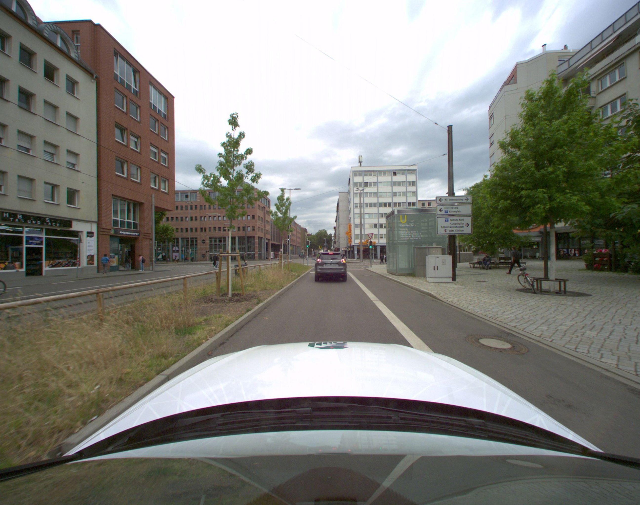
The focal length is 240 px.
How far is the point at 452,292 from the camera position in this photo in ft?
29.0

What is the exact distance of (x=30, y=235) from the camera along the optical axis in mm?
16492

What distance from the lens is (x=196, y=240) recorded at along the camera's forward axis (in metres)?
68.1

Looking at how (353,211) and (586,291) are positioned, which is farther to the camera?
(353,211)

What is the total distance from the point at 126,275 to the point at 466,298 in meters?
24.7

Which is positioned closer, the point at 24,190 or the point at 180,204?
the point at 24,190

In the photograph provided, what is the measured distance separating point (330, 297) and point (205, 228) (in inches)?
2879

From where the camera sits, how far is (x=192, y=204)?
2667 inches

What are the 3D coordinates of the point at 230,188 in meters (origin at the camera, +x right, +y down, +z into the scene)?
(-2.80, -1.83, 7.14)

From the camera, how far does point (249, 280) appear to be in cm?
1097

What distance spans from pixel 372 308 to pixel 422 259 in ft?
28.5

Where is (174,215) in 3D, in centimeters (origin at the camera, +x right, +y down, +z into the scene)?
(-4252, -1005, 6802)

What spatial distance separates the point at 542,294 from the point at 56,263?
29.5 m

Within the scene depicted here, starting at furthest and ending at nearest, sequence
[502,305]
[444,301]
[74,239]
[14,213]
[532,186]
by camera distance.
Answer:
1. [74,239]
2. [14,213]
3. [532,186]
4. [444,301]
5. [502,305]

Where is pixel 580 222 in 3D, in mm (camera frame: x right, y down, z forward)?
(11040, -1203, 10344)

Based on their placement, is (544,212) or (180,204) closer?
(544,212)

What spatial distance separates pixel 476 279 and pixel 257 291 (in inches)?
484

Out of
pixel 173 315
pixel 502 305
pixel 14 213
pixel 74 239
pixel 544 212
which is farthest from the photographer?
pixel 74 239

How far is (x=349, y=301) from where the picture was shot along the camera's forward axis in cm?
775

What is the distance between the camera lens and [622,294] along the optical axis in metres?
8.01

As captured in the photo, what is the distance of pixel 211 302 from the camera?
23.4 ft

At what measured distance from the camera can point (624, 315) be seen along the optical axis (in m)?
5.51

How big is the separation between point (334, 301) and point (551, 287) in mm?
9311
